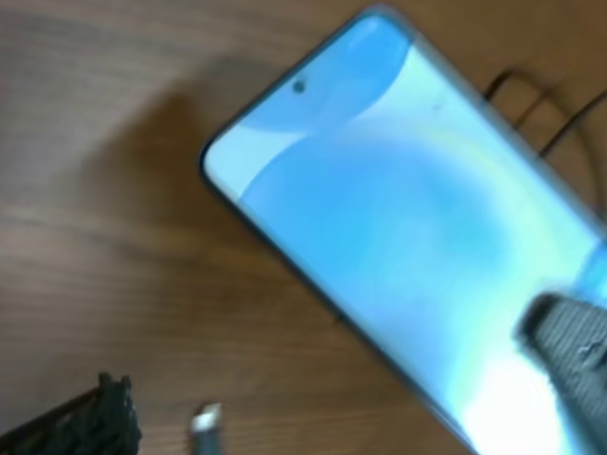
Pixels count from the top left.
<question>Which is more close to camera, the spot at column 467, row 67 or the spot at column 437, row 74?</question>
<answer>The spot at column 437, row 74 is nearer.</answer>
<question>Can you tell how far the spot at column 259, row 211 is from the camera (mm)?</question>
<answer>140 mm, roughly.</answer>
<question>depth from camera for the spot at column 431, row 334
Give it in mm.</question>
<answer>Roughly 138 mm.</answer>
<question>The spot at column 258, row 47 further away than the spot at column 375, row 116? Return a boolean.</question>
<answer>true</answer>
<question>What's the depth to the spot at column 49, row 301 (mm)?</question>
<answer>The depth is 201 mm.</answer>
